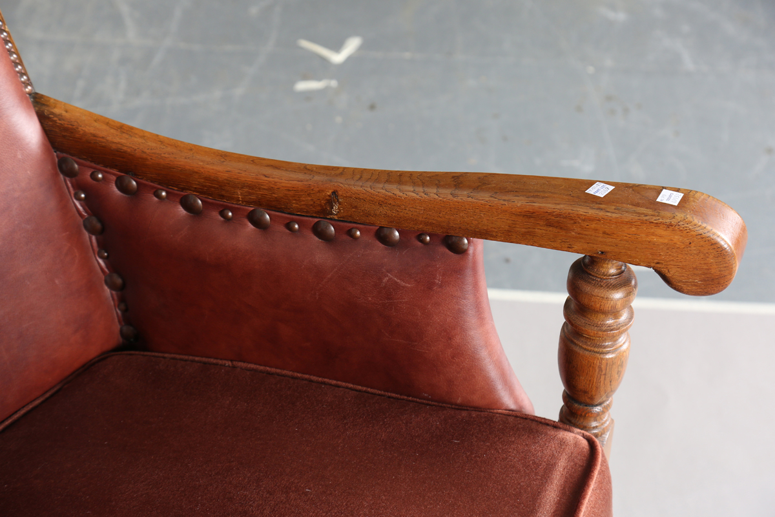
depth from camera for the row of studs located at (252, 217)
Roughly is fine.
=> 0.77m.
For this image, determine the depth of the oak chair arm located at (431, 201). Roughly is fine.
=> 0.70m.
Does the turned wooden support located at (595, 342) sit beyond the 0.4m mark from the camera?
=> Yes.
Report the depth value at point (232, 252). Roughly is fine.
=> 0.78m.
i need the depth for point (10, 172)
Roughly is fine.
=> 0.77m.
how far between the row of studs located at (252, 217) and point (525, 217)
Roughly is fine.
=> 0.24m.
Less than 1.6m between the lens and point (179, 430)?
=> Yes.
